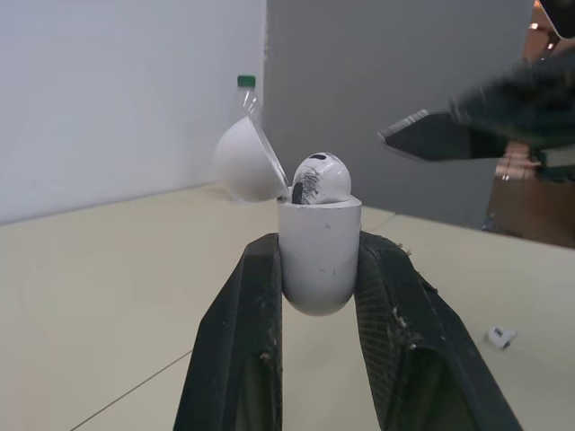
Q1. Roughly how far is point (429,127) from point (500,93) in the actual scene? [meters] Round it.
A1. roughly 0.03 meters

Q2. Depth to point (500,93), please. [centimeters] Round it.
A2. roughly 13 centimeters

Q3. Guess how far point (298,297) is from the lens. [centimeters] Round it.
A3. roughly 9 centimeters

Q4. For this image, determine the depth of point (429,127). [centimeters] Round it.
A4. roughly 15 centimeters

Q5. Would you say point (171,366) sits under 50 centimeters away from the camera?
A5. yes

